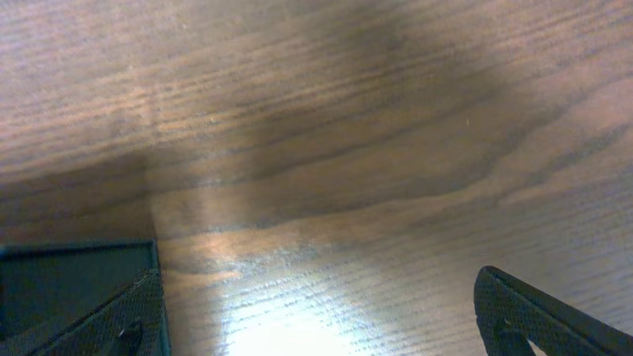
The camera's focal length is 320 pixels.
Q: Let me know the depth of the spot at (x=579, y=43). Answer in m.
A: The camera is 0.176 meters from the spot at (x=579, y=43).
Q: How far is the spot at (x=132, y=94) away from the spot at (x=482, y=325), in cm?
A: Roughly 20.1 centimeters in a straight line.
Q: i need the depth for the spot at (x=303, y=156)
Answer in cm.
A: The camera is 17.4 centimeters from the spot at (x=303, y=156).
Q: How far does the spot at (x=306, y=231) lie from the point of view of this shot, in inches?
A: Roughly 6.6 inches.
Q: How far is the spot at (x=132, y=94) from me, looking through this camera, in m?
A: It's roughly 0.185 meters from the lens.
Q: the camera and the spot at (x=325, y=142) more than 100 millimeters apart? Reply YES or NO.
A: YES
